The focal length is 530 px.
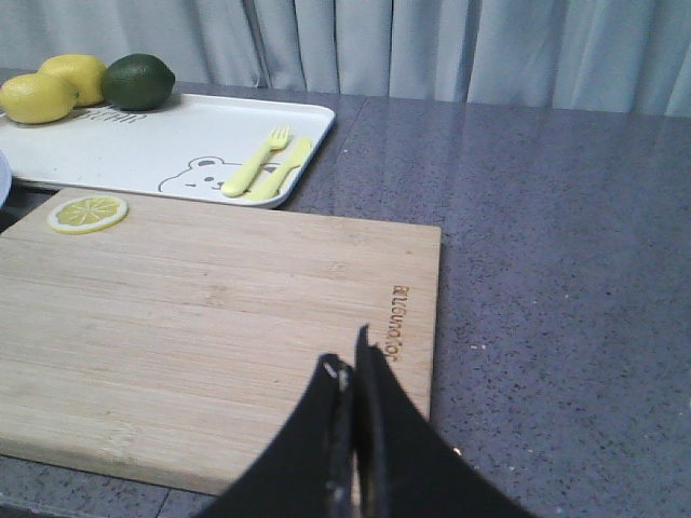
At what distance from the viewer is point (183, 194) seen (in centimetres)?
46.2

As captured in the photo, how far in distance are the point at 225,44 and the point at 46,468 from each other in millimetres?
642

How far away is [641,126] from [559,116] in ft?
0.319

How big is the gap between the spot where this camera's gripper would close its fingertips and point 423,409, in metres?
0.170

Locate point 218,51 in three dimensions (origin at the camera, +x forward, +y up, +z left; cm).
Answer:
(77.5, 28.3, 17.9)

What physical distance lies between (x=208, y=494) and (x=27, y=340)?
14.8cm

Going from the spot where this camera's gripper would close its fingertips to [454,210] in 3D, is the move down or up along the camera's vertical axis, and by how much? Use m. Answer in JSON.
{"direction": "up", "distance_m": 0.064}

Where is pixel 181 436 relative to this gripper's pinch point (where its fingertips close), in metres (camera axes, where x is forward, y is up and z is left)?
(0.142, -0.060, 0.080)

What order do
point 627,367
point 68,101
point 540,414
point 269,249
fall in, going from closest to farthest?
point 540,414
point 627,367
point 269,249
point 68,101

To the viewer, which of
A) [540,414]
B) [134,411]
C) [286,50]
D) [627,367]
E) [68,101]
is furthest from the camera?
[286,50]

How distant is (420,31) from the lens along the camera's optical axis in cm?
70.5

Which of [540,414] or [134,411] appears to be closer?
[134,411]

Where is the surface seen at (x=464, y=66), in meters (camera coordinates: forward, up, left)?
(0.730, 0.246, -0.168)

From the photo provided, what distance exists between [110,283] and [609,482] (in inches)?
12.32

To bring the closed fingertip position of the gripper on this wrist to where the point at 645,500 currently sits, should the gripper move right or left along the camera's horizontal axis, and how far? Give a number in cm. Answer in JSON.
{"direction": "right", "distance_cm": 13.9}

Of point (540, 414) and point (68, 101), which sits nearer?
point (540, 414)

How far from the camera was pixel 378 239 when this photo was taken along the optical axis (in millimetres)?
408

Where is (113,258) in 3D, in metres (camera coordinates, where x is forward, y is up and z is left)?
(0.381, -0.008, 0.162)

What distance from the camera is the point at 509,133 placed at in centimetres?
64.6

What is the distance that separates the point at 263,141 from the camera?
22.74 inches

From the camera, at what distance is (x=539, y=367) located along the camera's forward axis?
321 millimetres

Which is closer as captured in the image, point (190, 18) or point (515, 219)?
point (515, 219)

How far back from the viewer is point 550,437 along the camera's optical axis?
11.01 inches

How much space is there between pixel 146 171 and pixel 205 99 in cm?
20.7

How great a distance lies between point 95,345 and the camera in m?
0.309

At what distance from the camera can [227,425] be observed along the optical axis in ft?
0.866

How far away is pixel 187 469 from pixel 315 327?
0.109 m
